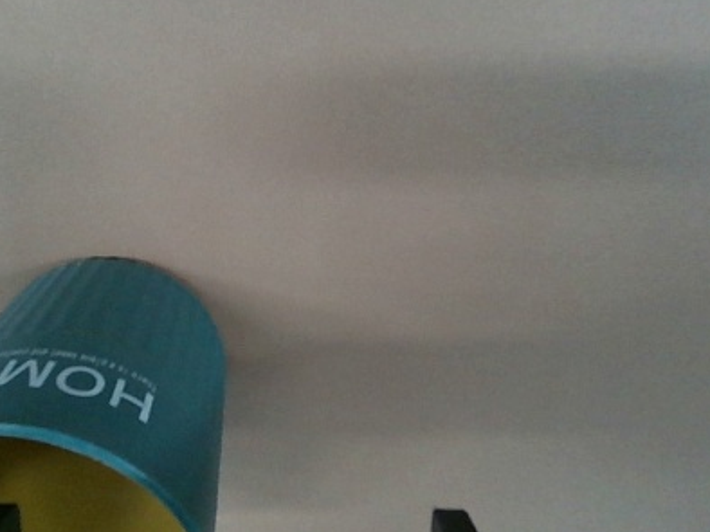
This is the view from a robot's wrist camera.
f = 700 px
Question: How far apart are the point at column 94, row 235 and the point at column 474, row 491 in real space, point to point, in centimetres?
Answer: Approx. 16.4 cm

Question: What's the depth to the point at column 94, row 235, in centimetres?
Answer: Approx. 21.2 cm

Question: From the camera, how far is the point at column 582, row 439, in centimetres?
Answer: Approx. 25.7 cm

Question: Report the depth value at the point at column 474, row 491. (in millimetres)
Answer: Approx. 263 mm

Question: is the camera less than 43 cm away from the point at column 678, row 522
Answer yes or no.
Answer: Yes

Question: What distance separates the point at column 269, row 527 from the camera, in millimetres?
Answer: Approx. 261 mm

